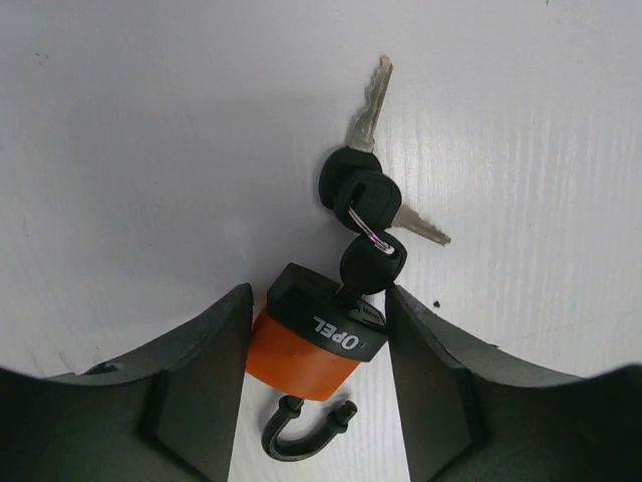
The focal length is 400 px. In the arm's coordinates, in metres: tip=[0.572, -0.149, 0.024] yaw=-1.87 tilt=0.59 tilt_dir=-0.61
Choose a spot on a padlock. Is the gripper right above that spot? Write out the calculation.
Padlock: pixel (313, 336)
Going straight down, the gripper lands at: (318, 292)
Error right in the image ~ -0.006 m
Error up in the image ~ -0.004 m
Image right, in the arm's axes = (cos(yaw), sin(yaw)) = (cos(-1.87), sin(-1.87)) = (-0.295, -0.956)
Image up, in the arm's axes = (-sin(yaw), cos(yaw)) = (0.956, -0.295)
Move = error right * image right + error up * image up = -0.006 * (-0.295, -0.956) + (-0.004) * (0.956, -0.295) = (-0.002, 0.007) m
Goal = tip + move = (0.572, -0.149) + (-0.002, 0.007) = (0.570, -0.142) m
Distance to move = sqrt((-0.002)**2 + 0.007**2) = 0.007 m
Lined up (within 0.02 m)? 0.007 < 0.02, so yes
